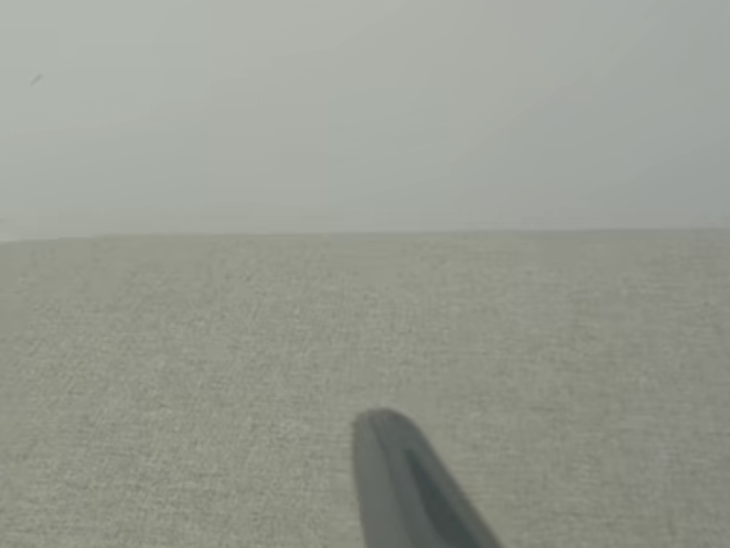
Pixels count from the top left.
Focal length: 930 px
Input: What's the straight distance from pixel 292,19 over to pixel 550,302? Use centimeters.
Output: 31.9
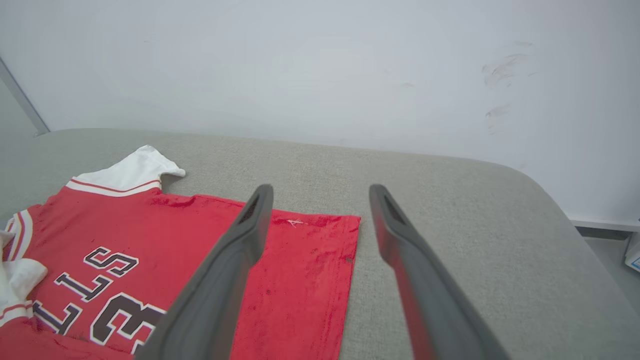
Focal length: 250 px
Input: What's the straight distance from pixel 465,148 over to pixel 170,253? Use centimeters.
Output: 65.3
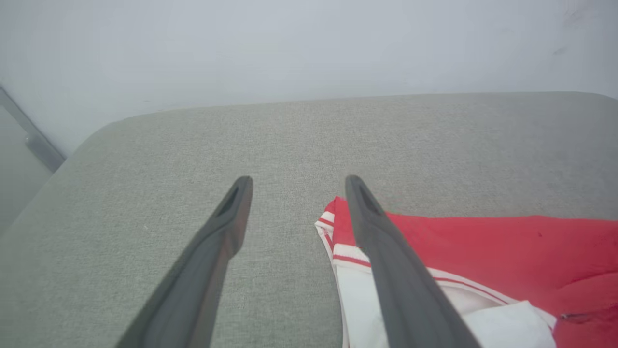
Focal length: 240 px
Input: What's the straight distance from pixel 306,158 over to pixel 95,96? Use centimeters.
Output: 62.3
